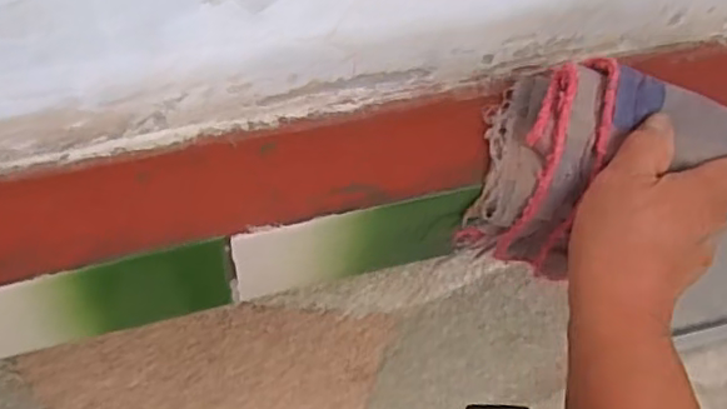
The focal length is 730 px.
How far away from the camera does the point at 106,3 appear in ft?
0.956

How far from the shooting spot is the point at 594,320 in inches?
13.74

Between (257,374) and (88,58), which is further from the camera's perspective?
(257,374)

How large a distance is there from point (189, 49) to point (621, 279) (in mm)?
223

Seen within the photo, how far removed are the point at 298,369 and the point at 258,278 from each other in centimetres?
33.1

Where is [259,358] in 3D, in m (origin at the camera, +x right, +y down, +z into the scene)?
(-0.094, 0.136, 0.647)

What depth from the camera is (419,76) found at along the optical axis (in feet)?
1.312

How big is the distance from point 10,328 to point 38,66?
0.467 feet

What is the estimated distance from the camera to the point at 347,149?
0.386 metres

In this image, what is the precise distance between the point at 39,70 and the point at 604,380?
0.938 ft

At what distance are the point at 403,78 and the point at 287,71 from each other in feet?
0.222

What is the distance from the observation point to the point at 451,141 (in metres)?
0.393

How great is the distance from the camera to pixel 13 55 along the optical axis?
298mm

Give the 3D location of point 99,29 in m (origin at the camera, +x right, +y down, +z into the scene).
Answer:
(-0.115, -0.076, 0.301)

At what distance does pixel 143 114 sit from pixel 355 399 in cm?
55.7

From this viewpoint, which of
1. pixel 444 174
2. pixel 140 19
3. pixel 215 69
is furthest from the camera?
pixel 444 174

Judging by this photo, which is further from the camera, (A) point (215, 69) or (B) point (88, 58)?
(A) point (215, 69)

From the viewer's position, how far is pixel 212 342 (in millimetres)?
595

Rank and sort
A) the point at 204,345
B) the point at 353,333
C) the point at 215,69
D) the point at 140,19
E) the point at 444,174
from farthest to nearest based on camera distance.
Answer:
the point at 353,333 > the point at 204,345 > the point at 444,174 > the point at 215,69 > the point at 140,19

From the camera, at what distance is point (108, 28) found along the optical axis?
11.92 inches

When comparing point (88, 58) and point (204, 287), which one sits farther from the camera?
point (204, 287)

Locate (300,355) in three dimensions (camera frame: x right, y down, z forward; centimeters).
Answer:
(-6.0, 13.8, 67.4)

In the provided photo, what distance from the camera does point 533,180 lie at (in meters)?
0.384
